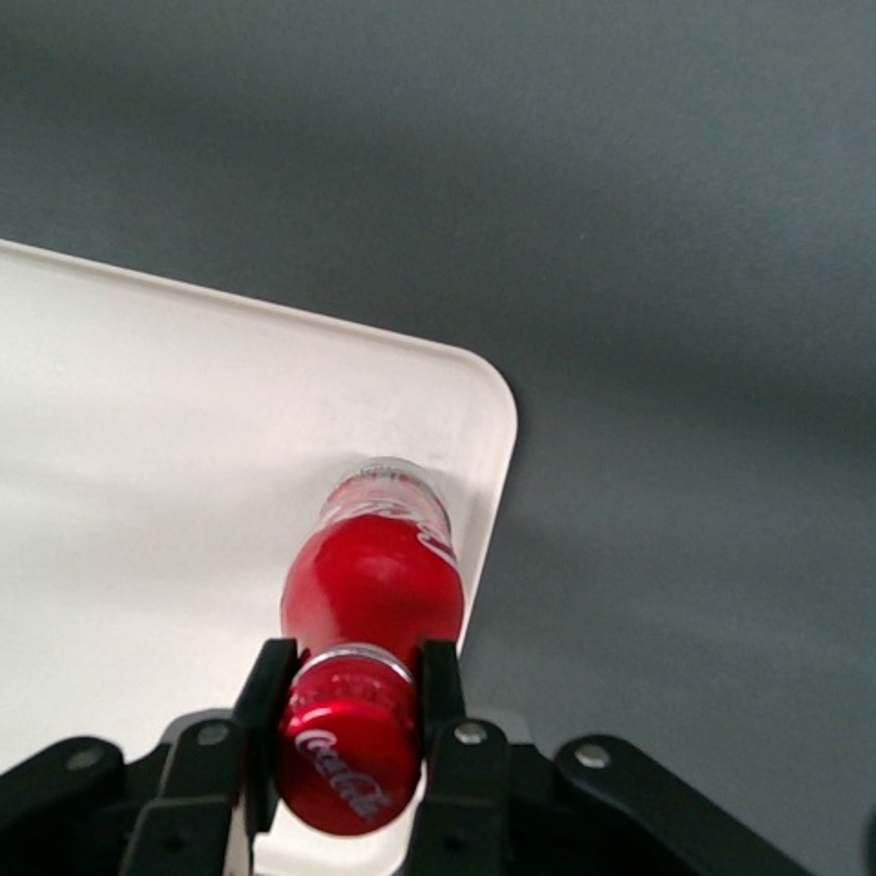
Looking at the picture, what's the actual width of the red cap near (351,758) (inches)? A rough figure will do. 1 in.
